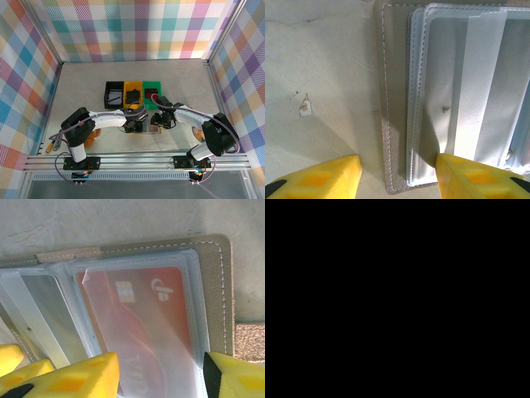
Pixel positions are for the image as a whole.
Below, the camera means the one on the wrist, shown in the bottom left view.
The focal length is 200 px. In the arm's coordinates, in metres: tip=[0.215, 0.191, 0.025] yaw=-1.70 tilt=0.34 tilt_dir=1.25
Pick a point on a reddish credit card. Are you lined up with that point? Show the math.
Reddish credit card: pixel (145, 317)
Where the gripper would land: (167, 350)
Error right in the picture ≈ -0.011 m
Error up in the picture ≈ 0.019 m
Picture right, in the arm's axes = (cos(yaw), sin(yaw)) = (cos(-1.70), sin(-1.70)) = (-0.129, -0.992)
Picture up, in the arm's axes = (-sin(yaw), cos(yaw)) = (0.992, -0.129)
Move = error right × picture right + error up × picture up = -0.011 × (-0.129, -0.992) + 0.019 × (0.992, -0.129) = (0.020, 0.008) m
Goal = tip + move = (0.215, 0.191) + (0.020, 0.008) = (0.235, 0.199) m
Distance to move = √(0.020² + 0.008²) = 0.022 m
Lined up (within 0.02 m)? 0.022 ≥ 0.02, so no
